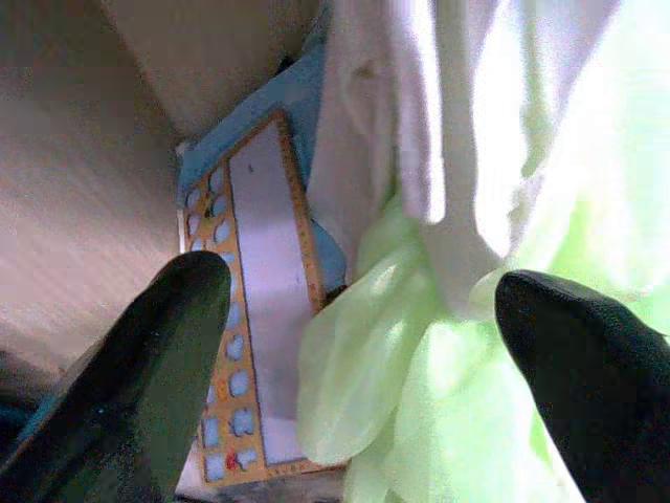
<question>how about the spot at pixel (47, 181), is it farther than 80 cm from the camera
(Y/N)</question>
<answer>N</answer>
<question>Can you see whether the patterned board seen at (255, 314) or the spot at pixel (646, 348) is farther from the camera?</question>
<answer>the patterned board seen at (255, 314)</answer>
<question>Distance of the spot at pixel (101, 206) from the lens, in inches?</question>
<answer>approximately 16.4 in</answer>
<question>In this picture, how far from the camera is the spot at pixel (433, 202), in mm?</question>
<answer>approximately 131 mm</answer>
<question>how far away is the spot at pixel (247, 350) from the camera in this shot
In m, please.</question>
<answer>approximately 0.441 m</answer>
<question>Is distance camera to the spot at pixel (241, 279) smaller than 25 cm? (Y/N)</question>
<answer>N</answer>
